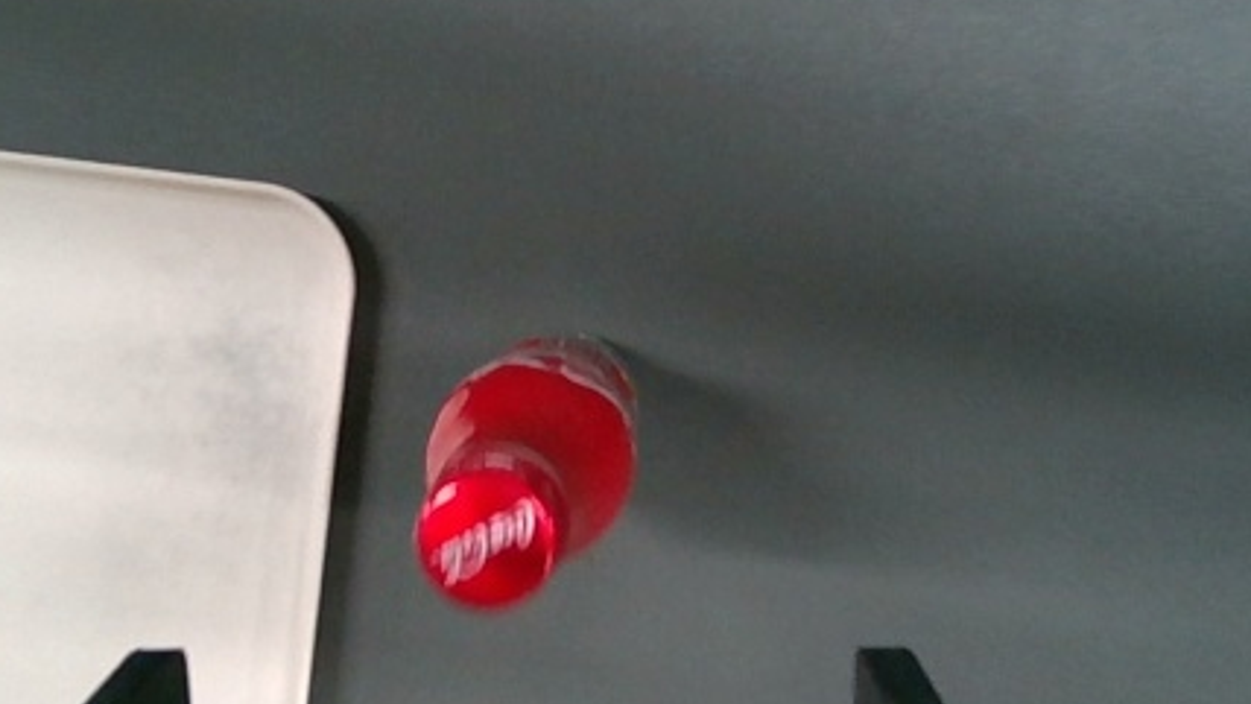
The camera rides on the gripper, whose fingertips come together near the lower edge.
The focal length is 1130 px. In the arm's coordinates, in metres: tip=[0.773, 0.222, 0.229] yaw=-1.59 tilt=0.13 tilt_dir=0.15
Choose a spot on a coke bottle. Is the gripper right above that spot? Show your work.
Coke bottle: pixel (524, 471)
Where the gripper would land: (535, 576)
Gap right in the image ≈ -0.001 m
Gap up in the image ≈ 0.018 m
Image right, in the arm's axes = (cos(yaw), sin(yaw)) = (cos(-1.59), sin(-1.59)) = (-0.019, -1.000)
Image up, in the arm's axes = (-sin(yaw), cos(yaw)) = (1.000, -0.019)
Move = gap right · image right + gap up · image up = -0.001 · (-0.019, -1.000) + 0.018 · (1.000, -0.019) = (0.018, 0.001) m
Goal = tip + move = (0.773, 0.222) + (0.018, 0.001) = (0.791, 0.223) m
Distance to move = √(0.018² + 0.001²) = 0.018 m
Lined up (within 0.02 m)? 0.018 < 0.02, so yes
